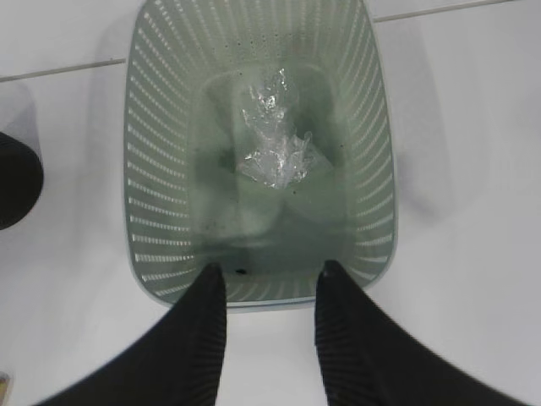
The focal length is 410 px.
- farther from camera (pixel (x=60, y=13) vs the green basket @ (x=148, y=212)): Pixel (x=60, y=13).
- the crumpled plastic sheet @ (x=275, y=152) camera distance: 29.0 cm.
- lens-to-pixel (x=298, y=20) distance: 31.1 cm.
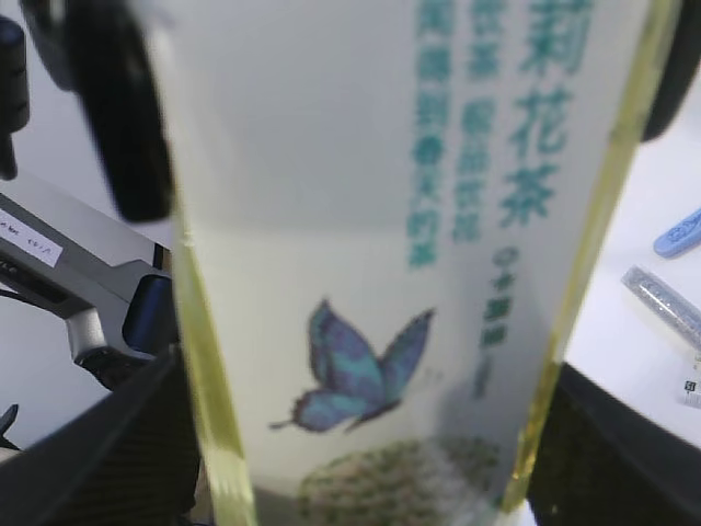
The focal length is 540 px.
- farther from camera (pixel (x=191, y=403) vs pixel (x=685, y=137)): Pixel (x=685, y=137).
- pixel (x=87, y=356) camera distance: 43.6 cm.
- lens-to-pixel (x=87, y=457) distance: 7.4 cm.
